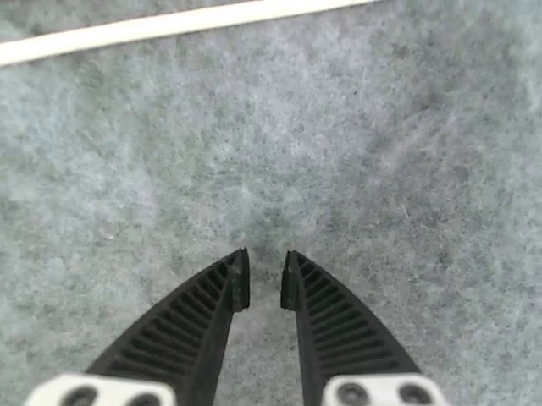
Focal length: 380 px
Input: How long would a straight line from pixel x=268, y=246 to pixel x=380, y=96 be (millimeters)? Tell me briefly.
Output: Measured in 3D, the distance from pixel x=268, y=246 to pixel x=380, y=96 is 66mm.
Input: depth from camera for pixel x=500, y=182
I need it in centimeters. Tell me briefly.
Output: Pixel x=500, y=182 has a depth from the camera of 14.3cm.
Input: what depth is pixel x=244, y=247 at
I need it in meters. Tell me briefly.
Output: Pixel x=244, y=247 is at a depth of 0.132m.
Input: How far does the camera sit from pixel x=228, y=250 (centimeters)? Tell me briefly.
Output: The camera is separated from pixel x=228, y=250 by 13.1cm.
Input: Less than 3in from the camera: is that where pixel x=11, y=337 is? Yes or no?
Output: no
